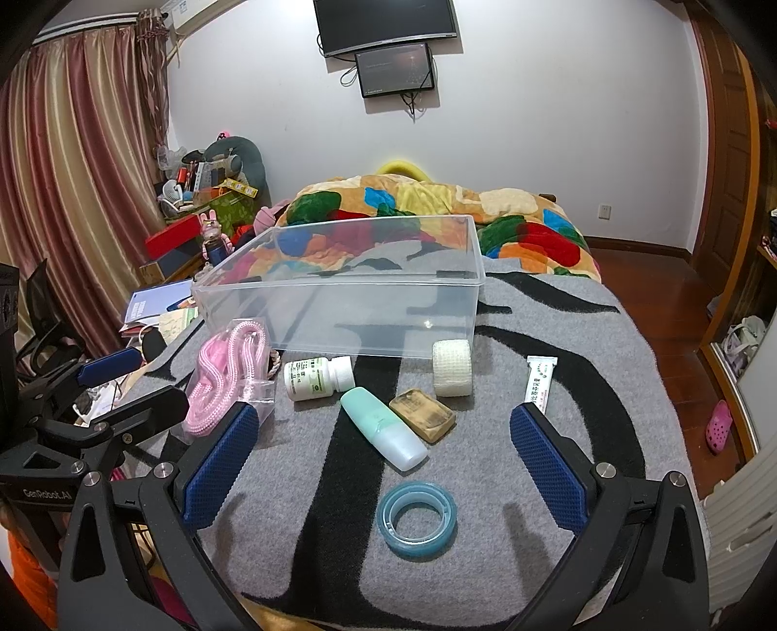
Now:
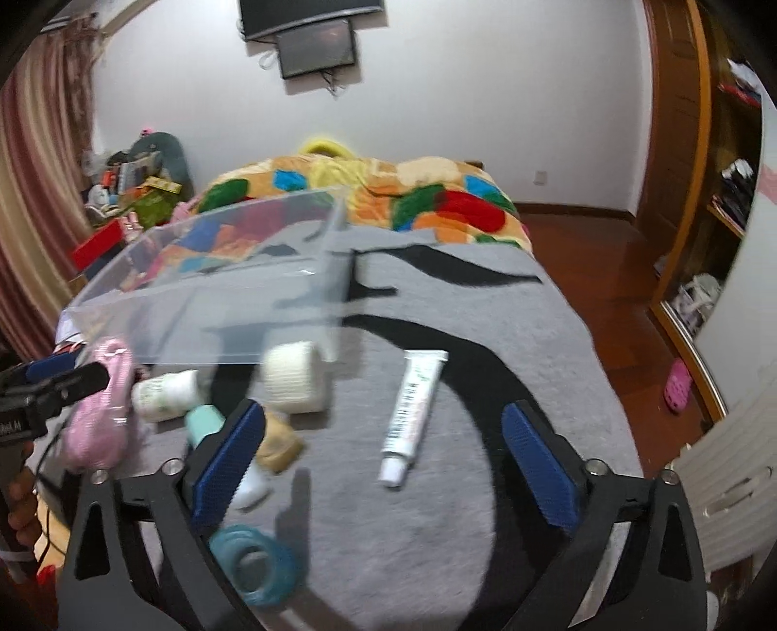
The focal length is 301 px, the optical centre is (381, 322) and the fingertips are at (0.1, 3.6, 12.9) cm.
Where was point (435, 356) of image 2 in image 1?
[550, 361]
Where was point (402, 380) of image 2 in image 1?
[529, 376]
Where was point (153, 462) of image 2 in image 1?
[293, 437]
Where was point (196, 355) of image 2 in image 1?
[330, 345]
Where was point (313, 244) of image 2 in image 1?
[414, 262]
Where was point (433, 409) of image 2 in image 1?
[551, 399]
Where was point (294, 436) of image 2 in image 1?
[451, 414]
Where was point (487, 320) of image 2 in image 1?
[581, 338]
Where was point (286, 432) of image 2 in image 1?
[443, 410]
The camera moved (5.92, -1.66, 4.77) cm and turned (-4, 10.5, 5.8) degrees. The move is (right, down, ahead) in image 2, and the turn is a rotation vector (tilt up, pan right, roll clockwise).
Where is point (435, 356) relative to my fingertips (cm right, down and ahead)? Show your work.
Match in image 1: (550, 361)
Lens distortion: too large to triangulate
Depth by eye ≈ 17.7 cm
Right of the camera = (x - centre x) · depth / focal length = (435 - 381) · 17.7 / 301 = 3.2 cm
Down from the camera = (y - centre y) · depth / focal length = (356 - 322) · 17.7 / 301 = 2.0 cm
Offset = (right, down, depth) - fingertips = (3.2, 2.0, 17.7) - (0.1, 3.6, 12.9) = (3.1, -1.6, 4.8) cm
Would closing now pinch that exact spot? no
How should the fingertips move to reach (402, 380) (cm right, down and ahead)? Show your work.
Match in image 1: (529, 376)
Lens distortion: too large to triangulate
Depth by eye ≈ 17.5 cm
Right of the camera = (x - centre x) · depth / focal length = (402 - 381) · 17.5 / 301 = 1.2 cm
Down from the camera = (y - centre y) · depth / focal length = (380 - 322) · 17.5 / 301 = 3.4 cm
Offset = (right, down, depth) - fingertips = (1.2, 3.4, 17.5) - (0.1, 3.6, 12.9) = (1.1, -0.2, 4.6) cm
Would closing now pinch that exact spot? no
